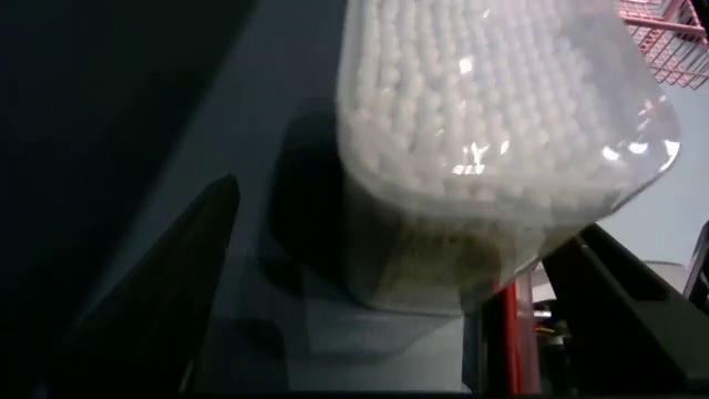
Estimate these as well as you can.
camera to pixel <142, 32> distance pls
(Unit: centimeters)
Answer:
21.2
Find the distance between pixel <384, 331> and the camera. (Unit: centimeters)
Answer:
12.9
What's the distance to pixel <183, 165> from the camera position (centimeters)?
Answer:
16.4
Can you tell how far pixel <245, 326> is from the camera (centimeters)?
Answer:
12.8
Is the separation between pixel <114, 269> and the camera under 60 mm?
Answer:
No.
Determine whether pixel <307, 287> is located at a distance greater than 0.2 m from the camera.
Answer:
No.
